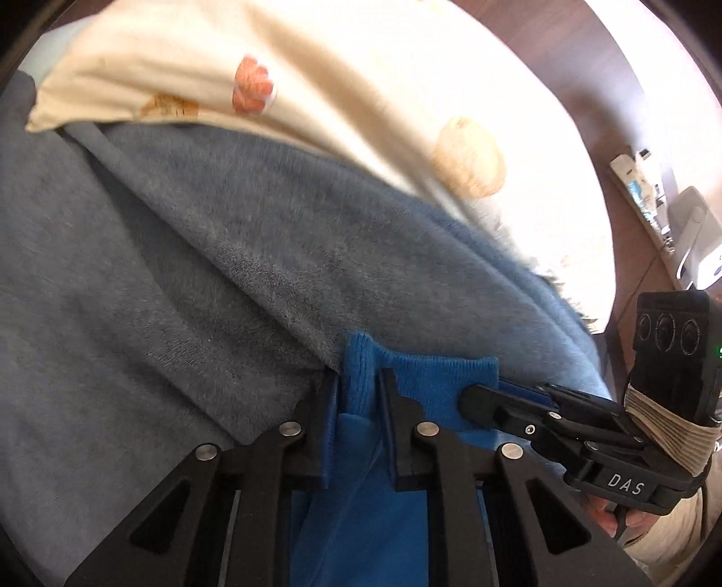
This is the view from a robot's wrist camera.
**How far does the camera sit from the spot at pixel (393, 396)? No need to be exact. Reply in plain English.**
The depth of the spot at pixel (393, 396) is 0.09 meters.

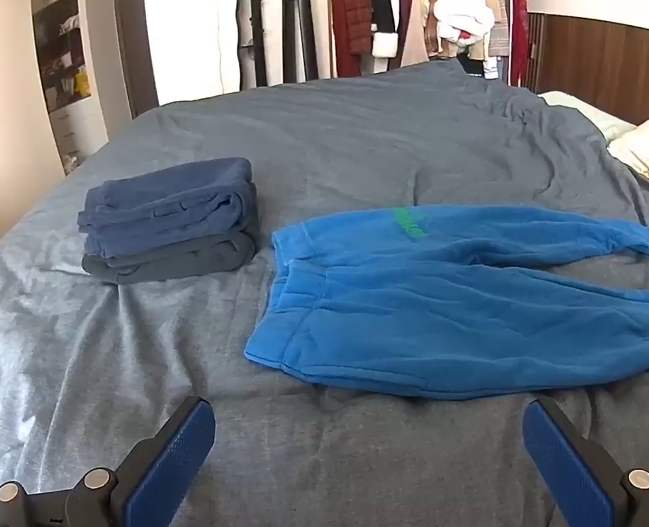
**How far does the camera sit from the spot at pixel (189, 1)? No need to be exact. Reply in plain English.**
The depth of the spot at pixel (189, 1) is 1.64 meters.

